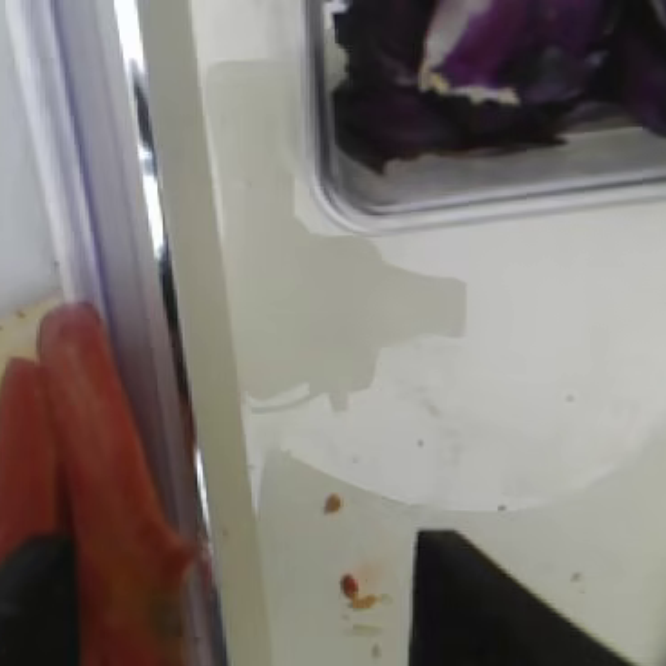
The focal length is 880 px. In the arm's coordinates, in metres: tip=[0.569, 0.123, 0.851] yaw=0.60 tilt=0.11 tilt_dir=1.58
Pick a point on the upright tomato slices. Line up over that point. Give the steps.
Upright tomato slices: pixel (120, 598)
Going straight down, the gripper lands at: (221, 440)
Offset right in the image ≈ -0.019 m
Offset up in the image ≈ -0.010 m
Image right, in the arm's axes = (cos(yaw), sin(yaw)) = (cos(0.60), sin(0.60)) = (0.825, 0.565)
Image up, in the arm's axes = (-sin(yaw), cos(yaw)) = (-0.565, 0.825)
Move = offset right × image right + offset up × image up = -0.019 × (0.825, 0.565) + (-0.010) × (-0.565, 0.825) = (-0.010, -0.019) m
Target = tip + move = (0.569, 0.123) + (-0.010, -0.019) = (0.559, 0.104) m
Distance to move = √((-0.010)² + (-0.019)²) = 0.021 m
Lined up already (within 0.02 m)? 0.021 ≥ 0.02, so no
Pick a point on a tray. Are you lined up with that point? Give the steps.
Tray: pixel (473, 415)
Going straight down, the gripper lands at: (221, 440)
Offset right in the image ≈ 0.052 m
Offset up in the image ≈ 0.005 m
Image right, in the arm's axes = (cos(yaw), sin(yaw)) = (cos(0.60), sin(0.60)) = (0.825, 0.565)
Image up, in the arm's axes = (-sin(yaw), cos(yaw)) = (-0.565, 0.825)
Move = offset right × image right + offset up × image up = 0.052 × (0.825, 0.565) + 0.005 × (-0.565, 0.825) = (0.040, 0.034) m
Target = tip + move = (0.569, 0.123) + (0.040, 0.034) = (0.609, 0.157) m
Distance to move = √(0.040² + 0.034²) = 0.052 m
Lined up (within 0.02 m)? 0.052 ≥ 0.02, so no
